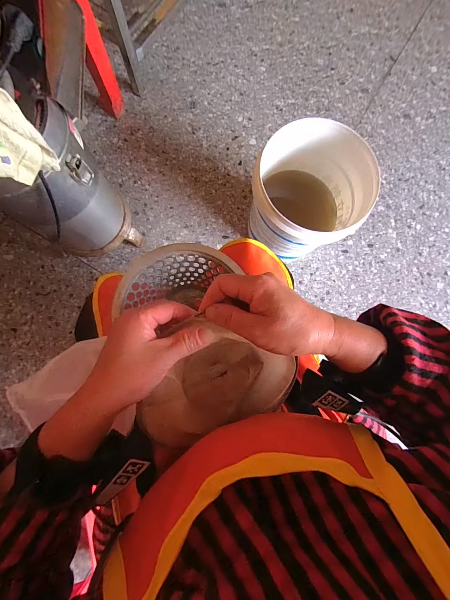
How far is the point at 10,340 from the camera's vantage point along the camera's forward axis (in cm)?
76.8

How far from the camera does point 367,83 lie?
3.117ft

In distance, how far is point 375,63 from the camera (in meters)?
0.96

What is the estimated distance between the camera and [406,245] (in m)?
0.89

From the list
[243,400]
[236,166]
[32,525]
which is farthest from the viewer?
[236,166]

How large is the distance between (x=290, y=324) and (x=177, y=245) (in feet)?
0.81

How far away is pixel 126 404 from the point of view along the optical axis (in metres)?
0.21

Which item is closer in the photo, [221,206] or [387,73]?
[221,206]

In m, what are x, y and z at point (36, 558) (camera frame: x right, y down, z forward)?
(-0.137, 0.188, 0.189)

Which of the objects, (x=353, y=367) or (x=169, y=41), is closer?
(x=353, y=367)

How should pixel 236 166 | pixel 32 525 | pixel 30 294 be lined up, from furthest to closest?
pixel 236 166 → pixel 30 294 → pixel 32 525

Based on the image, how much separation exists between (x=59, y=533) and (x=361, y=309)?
2.866 ft

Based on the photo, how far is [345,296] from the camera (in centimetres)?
85.1

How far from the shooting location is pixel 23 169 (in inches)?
12.92

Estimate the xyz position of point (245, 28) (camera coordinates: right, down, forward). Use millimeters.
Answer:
(74, -978, 935)

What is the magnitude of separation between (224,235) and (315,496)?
2.483ft

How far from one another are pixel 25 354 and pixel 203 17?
1.29m

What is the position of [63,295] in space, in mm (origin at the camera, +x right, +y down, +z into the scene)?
(-493, -15, 794)

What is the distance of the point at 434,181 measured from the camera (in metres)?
0.92

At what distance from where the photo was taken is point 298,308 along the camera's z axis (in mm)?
218

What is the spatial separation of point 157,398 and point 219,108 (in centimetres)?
98.7

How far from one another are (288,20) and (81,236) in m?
1.09
